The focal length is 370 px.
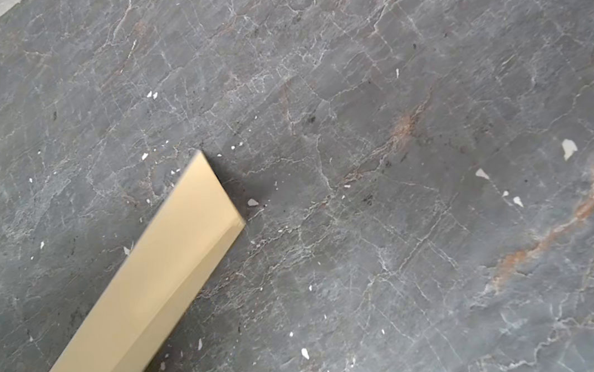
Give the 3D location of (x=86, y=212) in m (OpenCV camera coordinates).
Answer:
(-0.184, 0.022, 0.373)

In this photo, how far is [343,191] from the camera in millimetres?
250

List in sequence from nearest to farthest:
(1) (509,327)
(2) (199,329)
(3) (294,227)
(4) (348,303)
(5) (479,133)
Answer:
(1) (509,327) → (5) (479,133) → (4) (348,303) → (3) (294,227) → (2) (199,329)

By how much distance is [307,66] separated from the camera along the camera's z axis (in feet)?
0.928

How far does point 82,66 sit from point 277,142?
256mm

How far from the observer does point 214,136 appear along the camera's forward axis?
31.5 centimetres

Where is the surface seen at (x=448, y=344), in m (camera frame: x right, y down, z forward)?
(0.086, 0.084, 0.199)

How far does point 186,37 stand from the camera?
0.353m

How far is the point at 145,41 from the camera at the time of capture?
1.244 ft

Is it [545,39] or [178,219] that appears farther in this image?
[178,219]

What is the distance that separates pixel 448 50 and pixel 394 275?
0.139 m

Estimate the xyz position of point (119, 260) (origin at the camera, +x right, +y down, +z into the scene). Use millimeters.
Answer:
(-143, 58, 340)

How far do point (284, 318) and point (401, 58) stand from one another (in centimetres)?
18.1

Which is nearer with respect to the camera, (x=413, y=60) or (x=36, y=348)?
(x=413, y=60)

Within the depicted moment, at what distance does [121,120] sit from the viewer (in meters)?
0.374

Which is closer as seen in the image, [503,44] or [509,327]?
[509,327]

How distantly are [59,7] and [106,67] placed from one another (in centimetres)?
12.3

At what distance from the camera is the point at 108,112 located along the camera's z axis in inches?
15.15

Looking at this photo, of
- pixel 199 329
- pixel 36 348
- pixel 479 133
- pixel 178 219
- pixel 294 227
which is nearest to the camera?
pixel 479 133

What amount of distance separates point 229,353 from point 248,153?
0.134m

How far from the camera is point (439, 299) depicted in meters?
0.206

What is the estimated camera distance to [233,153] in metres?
0.302

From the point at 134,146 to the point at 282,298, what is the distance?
0.195 m
